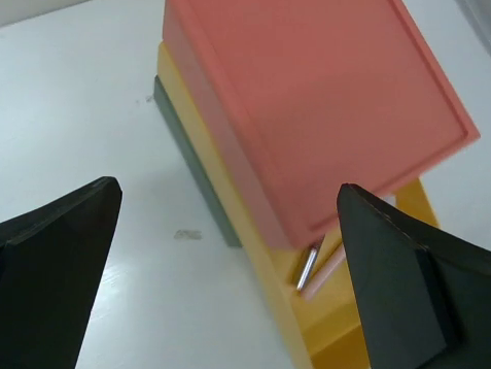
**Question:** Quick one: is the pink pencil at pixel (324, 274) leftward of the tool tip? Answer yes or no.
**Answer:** no

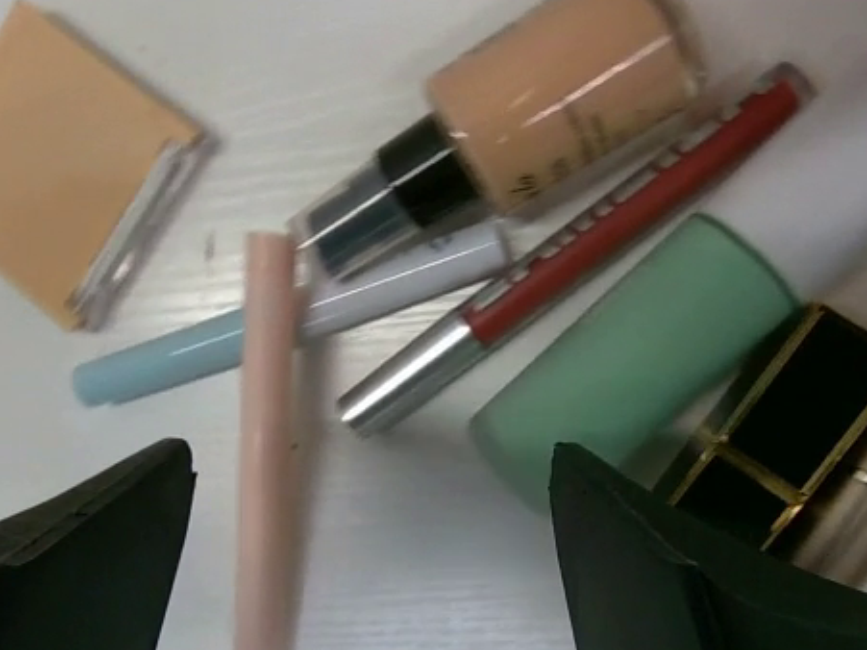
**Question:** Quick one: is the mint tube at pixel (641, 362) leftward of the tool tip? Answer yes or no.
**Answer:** no

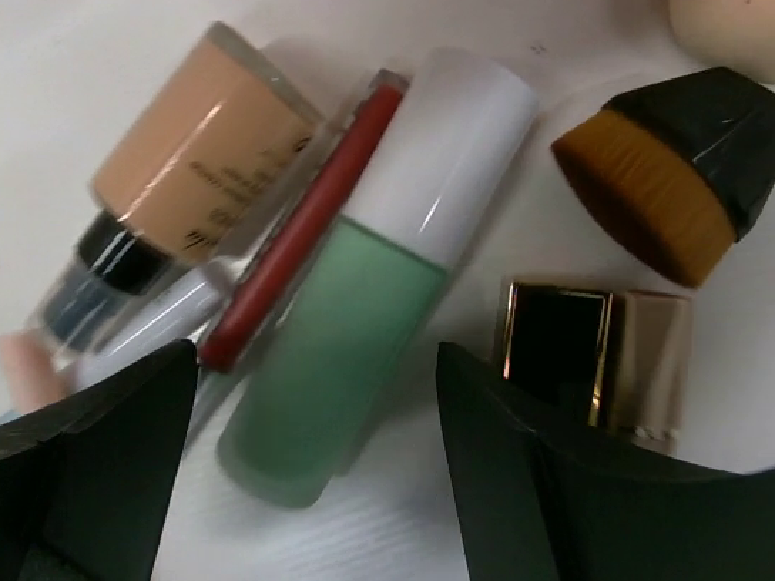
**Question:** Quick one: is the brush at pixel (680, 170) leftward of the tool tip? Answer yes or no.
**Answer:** no

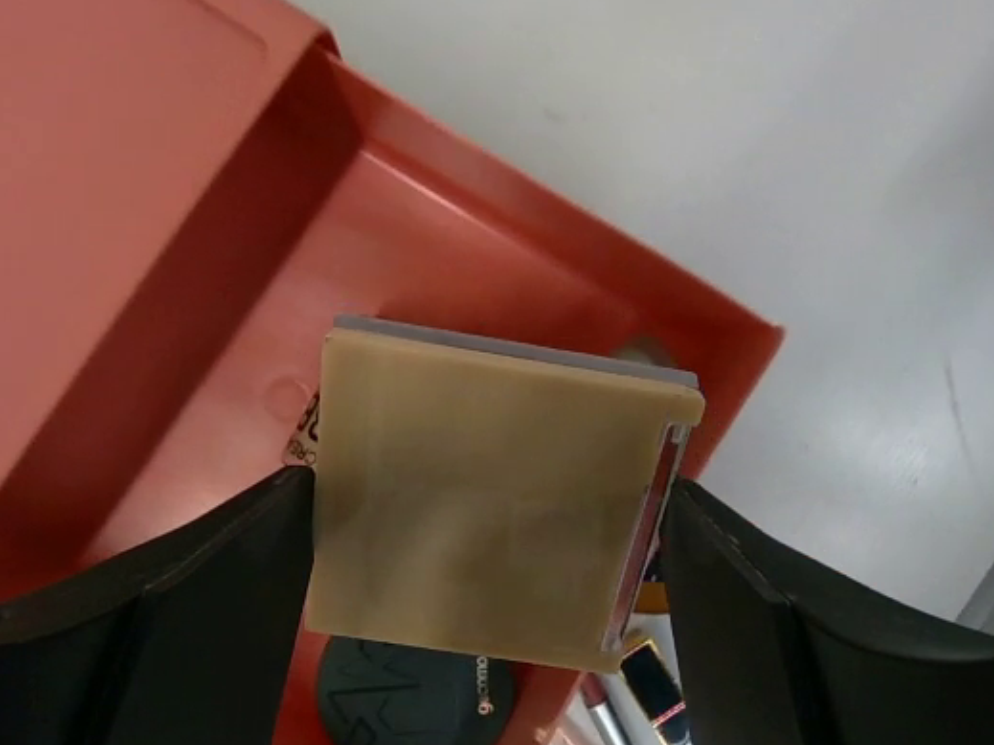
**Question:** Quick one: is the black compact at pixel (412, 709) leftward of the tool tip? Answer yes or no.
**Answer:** yes

